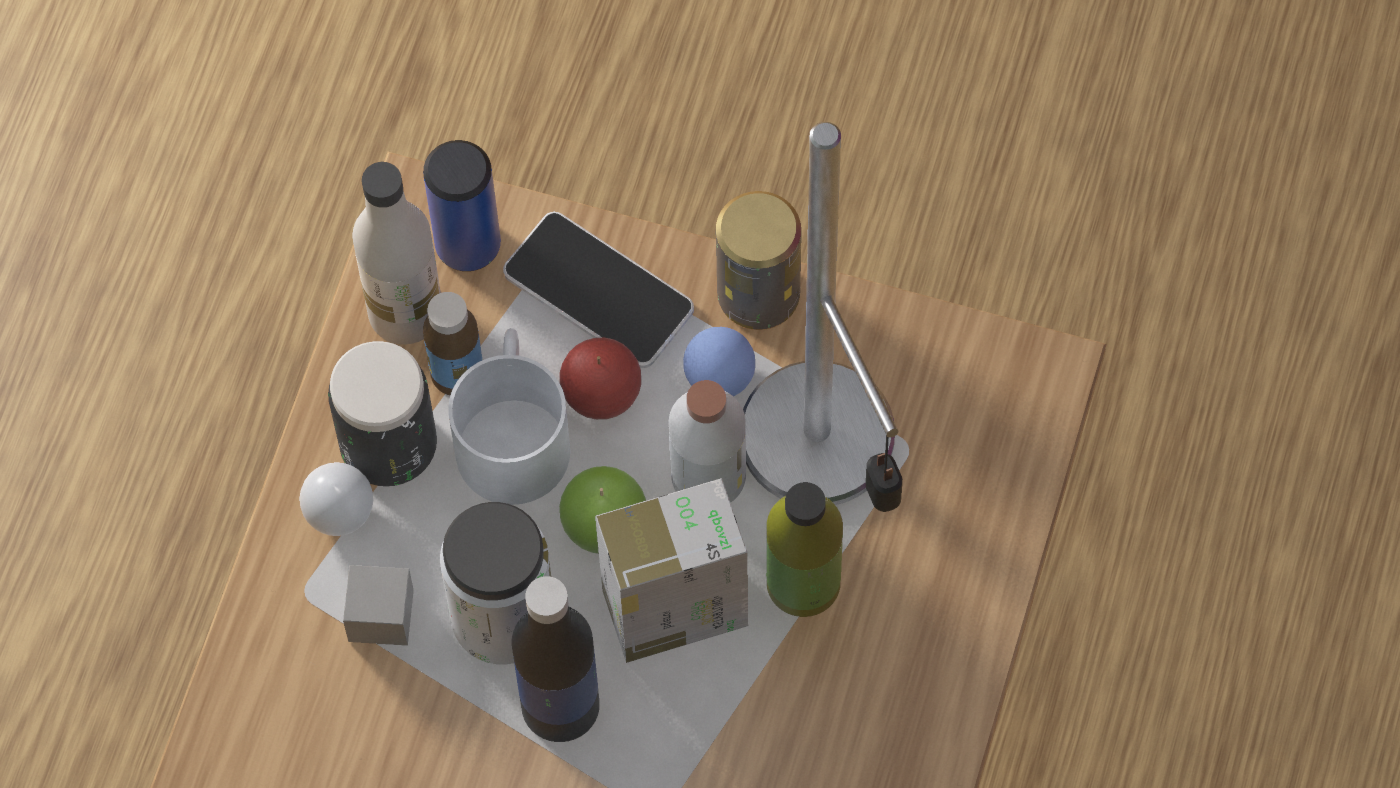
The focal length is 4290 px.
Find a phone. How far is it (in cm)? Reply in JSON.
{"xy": [598, 288], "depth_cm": 340.6}
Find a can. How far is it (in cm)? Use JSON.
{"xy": [758, 260], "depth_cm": 328.9}
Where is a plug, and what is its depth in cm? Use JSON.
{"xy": [883, 483], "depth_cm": 312.1}
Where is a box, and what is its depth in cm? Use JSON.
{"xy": [673, 570], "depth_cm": 315.1}
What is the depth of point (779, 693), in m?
3.27
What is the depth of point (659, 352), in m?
3.38
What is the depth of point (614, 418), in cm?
336.9
